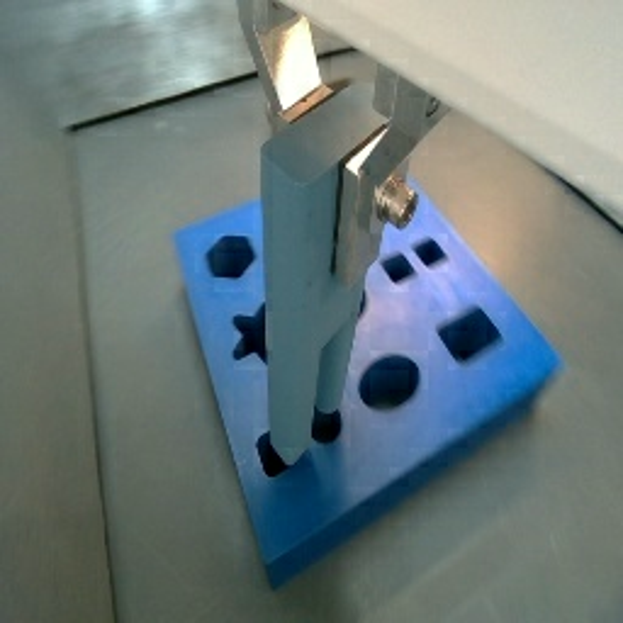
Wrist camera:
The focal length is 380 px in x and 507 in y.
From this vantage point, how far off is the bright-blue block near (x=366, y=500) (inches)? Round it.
9 inches or so.

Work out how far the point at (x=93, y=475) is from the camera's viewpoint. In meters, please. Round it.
Looks like 0.28 meters.

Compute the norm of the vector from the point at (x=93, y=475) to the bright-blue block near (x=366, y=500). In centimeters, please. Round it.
Roughly 20 centimeters in a straight line.

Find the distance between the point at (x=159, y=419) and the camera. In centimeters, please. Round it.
Somewhere near 31 centimeters.

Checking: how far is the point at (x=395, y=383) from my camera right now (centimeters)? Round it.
Approximately 30 centimeters.

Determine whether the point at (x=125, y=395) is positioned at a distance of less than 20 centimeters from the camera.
no

